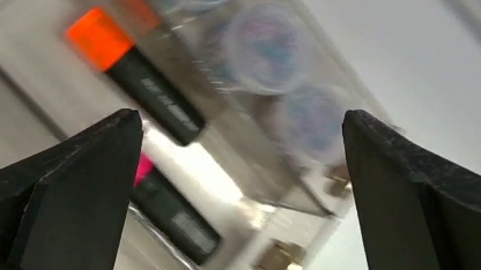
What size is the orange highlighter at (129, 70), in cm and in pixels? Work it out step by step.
True span: about 10.3 cm
Opposite edges: (79, 20), (196, 137)
Span in pixels = sqrt((196 - 79)^2 + (137 - 20)^2) = 165 px
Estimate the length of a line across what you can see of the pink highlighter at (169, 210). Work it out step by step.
True span: about 2.4 cm
Opposite edges: (155, 224), (184, 197)
Span in pixels = sqrt((184 - 155)^2 + (224 - 197)^2) = 40 px
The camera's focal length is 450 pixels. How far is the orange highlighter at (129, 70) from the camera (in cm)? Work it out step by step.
Depth = focal length * true span / span in pixels = 450 * 10.3 / 165 = 28.1 cm
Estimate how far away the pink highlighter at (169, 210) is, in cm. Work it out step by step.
Depth = focal length * true span / span in pixels = 450 * 2.4 / 40 = 27.0 cm
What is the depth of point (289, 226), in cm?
30.5
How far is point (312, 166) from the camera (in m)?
0.295
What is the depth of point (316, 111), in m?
0.301
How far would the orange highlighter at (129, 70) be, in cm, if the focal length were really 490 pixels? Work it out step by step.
Depth = focal length * true span / span in pixels = 490 * 10.3 / 165 = 30.6 cm
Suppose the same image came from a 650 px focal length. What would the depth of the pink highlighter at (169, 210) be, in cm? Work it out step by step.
Depth = focal length * true span / span in pixels = 650 * 2.4 / 40 = 39.0 cm
